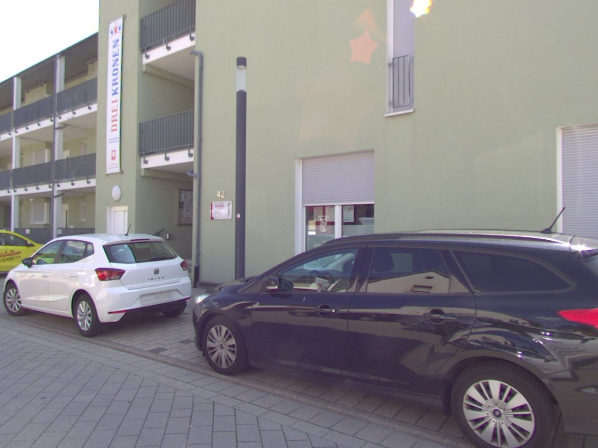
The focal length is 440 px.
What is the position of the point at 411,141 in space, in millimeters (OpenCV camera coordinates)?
(1960, -1402, 7808)

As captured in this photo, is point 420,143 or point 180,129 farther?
point 180,129

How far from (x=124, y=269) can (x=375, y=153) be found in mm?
4942

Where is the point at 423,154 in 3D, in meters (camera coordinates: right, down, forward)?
(2.13, -1.16, 7.70)

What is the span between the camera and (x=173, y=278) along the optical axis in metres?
6.63

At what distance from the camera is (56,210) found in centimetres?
1934

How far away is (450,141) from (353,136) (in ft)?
5.94

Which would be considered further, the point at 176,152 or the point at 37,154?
the point at 37,154

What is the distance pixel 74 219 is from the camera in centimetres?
2281

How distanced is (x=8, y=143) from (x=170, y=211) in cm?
1645

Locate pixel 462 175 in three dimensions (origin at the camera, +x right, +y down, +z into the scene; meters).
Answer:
(2.63, -0.76, 7.30)

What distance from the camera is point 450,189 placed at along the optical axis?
741 centimetres

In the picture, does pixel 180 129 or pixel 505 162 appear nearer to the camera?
pixel 505 162

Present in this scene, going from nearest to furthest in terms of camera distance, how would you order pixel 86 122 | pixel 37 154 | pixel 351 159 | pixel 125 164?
pixel 351 159 → pixel 125 164 → pixel 86 122 → pixel 37 154

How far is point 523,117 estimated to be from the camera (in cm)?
683

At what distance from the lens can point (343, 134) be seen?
8.55m

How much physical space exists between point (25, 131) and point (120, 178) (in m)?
12.4

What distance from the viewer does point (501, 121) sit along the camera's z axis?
7.03 metres

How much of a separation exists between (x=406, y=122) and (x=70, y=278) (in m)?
6.05

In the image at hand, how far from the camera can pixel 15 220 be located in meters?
27.1

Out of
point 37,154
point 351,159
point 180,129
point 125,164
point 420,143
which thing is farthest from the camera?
point 37,154

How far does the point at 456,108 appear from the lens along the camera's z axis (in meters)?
7.43

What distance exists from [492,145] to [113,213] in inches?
428
